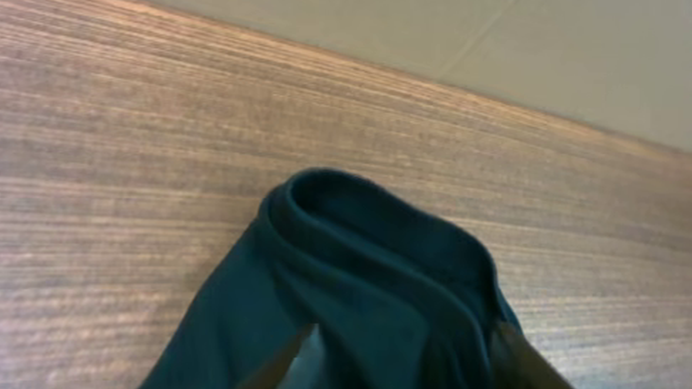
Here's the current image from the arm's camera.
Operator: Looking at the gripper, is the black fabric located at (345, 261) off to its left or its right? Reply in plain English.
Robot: In this image, the black fabric located at (345, 261) sits on the gripper's left.
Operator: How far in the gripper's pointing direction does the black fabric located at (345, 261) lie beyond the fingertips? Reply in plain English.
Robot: Along the tool axis, the black fabric located at (345, 261) sits beyond the tool tip by 8.6 cm.
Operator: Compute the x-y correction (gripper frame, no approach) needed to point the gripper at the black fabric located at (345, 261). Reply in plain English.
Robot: The alignment correction needed for the black fabric located at (345, 261) in the gripper frame is 2.6 cm left and 4.2 cm down.
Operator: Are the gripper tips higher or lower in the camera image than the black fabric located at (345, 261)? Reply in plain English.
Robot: The gripper tips are lower in the camera image.
